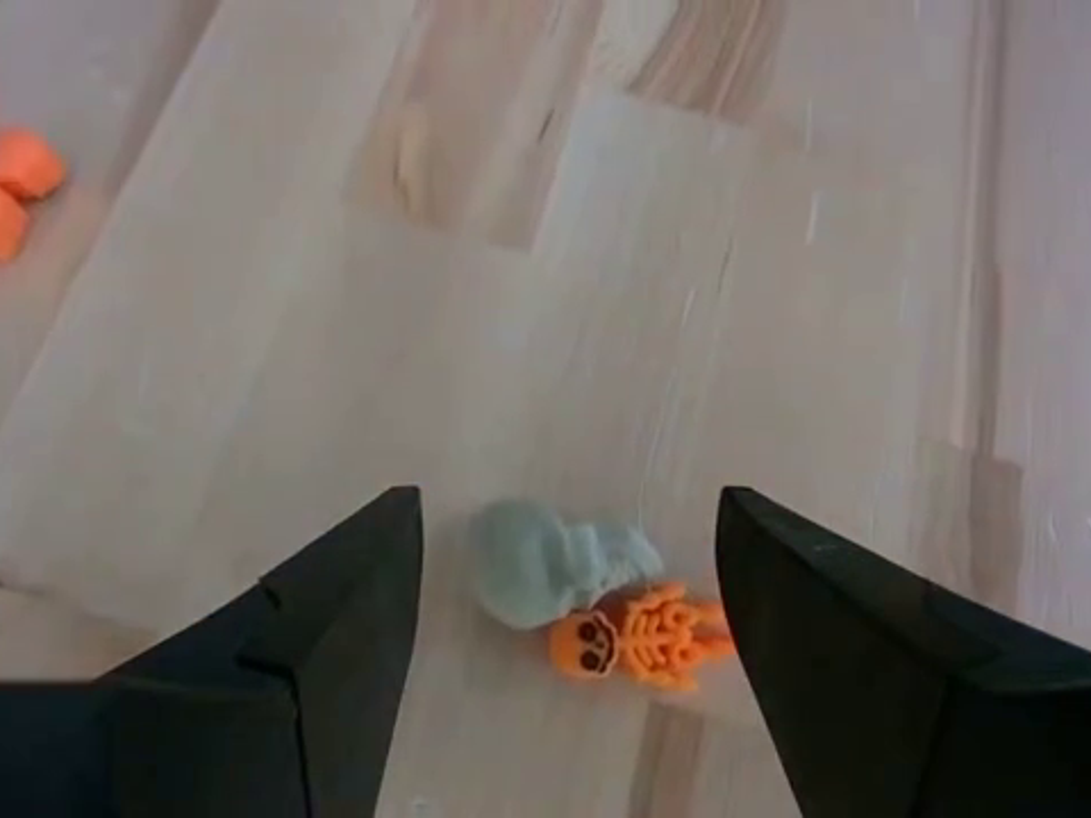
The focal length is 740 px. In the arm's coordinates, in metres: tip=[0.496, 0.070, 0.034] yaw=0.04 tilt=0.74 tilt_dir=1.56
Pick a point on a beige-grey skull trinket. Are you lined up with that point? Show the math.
Beige-grey skull trinket: pixel (555, 564)
Where the gripper would land if it went straight down: (573, 549)
Offset right in the image ≈ -0.003 m
Offset up in the image ≈ -0.002 m
Image right, in the arm's axes = (cos(yaw), sin(yaw)) = (cos(0.04), sin(0.04)) = (0.999, 0.040)
Image up, in the arm's axes = (-sin(yaw), cos(yaw)) = (-0.040, 0.999)
Move = offset right · image right + offset up · image up = -0.003 · (0.999, 0.040) + (-0.002) · (-0.040, 0.999) = (-0.003, -0.002) m
Goal = tip + move = (0.496, 0.070) + (-0.003, -0.002) = (0.493, 0.068) m
Distance to move = √((-0.003)² + (-0.002)²) = 0.004 m
Lined up (within 0.02 m)? 0.004 < 0.02, so yes
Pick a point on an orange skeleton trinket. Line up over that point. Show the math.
Orange skeleton trinket: pixel (646, 637)
Where the gripper would land if it went straight down: (573, 549)
Offset right in the image ≈ 0.013 m
Offset up in the image ≈ -0.014 m
Image right, in the arm's axes = (cos(yaw), sin(yaw)) = (cos(0.04), sin(0.04)) = (0.999, 0.040)
Image up, in the arm's axes = (-sin(yaw), cos(yaw)) = (-0.040, 0.999)
Move = offset right · image right + offset up · image up = 0.013 · (0.999, 0.040) + (-0.014) · (-0.040, 0.999) = (0.014, -0.013) m
Goal = tip + move = (0.496, 0.070) + (0.014, -0.013) = (0.510, 0.057) m
Distance to move = √(0.014² + (-0.013)²) = 0.019 m
Already lined up (within 0.02 m)? 0.019 < 0.02, so yes
